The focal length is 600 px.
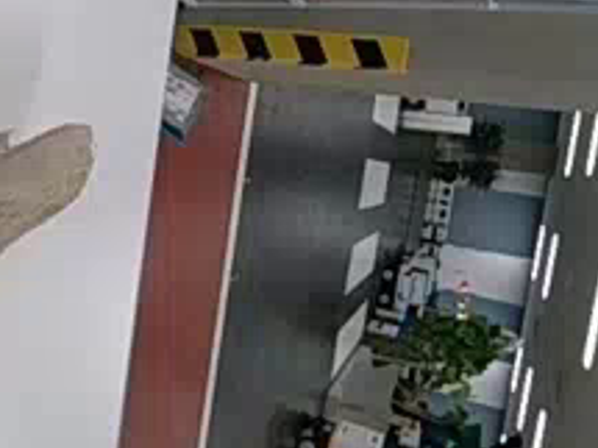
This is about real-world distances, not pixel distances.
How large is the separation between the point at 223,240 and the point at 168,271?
598mm

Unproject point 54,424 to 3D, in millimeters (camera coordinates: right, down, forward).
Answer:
(-167, 138, 397)

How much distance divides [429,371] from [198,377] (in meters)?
6.581

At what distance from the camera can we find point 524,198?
596.41 inches

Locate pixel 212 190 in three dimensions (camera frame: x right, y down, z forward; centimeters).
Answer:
(-40.5, -15.5, 277.0)

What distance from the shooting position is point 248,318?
3700mm

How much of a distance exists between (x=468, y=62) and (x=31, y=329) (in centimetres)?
171.9

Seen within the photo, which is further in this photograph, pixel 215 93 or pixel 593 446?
pixel 593 446

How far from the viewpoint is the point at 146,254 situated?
87.72 inches

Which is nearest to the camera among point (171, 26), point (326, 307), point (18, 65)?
point (18, 65)

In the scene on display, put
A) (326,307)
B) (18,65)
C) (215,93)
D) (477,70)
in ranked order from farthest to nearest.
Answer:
(326,307), (215,93), (477,70), (18,65)

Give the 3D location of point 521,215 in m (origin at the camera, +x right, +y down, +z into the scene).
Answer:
(5.061, -0.230, 15.213)

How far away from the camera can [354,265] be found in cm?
713.6

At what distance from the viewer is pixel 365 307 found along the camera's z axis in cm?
856.5

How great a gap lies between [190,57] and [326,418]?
500.3cm

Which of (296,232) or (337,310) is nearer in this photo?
(296,232)

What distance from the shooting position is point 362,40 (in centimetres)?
190.7

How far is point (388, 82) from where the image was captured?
2.268m

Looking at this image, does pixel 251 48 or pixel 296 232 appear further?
pixel 296 232

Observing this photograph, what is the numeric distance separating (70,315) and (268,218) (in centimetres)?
332.7

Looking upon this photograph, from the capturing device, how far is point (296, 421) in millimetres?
5490

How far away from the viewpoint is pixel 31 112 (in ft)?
1.056

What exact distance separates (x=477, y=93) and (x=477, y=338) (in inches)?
307.28
